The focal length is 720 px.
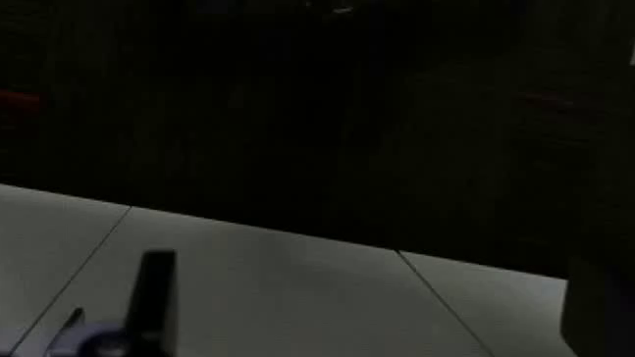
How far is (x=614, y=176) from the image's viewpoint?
1.32 m

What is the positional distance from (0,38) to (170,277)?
117.7 centimetres

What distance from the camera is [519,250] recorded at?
4.299 ft

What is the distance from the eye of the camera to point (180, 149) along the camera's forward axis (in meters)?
1.23

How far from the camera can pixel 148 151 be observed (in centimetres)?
122.1

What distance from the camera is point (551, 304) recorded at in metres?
1.02

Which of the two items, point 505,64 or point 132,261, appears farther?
point 505,64

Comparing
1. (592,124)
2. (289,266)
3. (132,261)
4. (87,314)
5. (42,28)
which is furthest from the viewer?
(592,124)

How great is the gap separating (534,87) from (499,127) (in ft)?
0.29

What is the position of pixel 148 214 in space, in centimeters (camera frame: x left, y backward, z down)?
(26.9, -111.9, 5.7)

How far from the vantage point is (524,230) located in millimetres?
1307

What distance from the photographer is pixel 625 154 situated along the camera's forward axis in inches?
51.93

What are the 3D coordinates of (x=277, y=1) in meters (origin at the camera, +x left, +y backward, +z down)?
(0.070, -1.217, -0.297)

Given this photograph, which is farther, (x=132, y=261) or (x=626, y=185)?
(x=626, y=185)

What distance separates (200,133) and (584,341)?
3.624 ft

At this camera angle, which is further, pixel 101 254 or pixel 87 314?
pixel 101 254

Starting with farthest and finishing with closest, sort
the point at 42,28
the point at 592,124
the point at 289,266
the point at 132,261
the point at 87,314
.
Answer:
1. the point at 592,124
2. the point at 42,28
3. the point at 289,266
4. the point at 132,261
5. the point at 87,314

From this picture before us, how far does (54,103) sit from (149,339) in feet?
3.83

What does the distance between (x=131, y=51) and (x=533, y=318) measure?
752mm

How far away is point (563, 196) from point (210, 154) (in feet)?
2.03

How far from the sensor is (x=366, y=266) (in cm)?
105.0

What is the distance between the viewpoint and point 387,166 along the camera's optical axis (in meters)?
1.26

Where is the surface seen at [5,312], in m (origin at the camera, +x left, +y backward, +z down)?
(0.271, -0.596, 0.116)
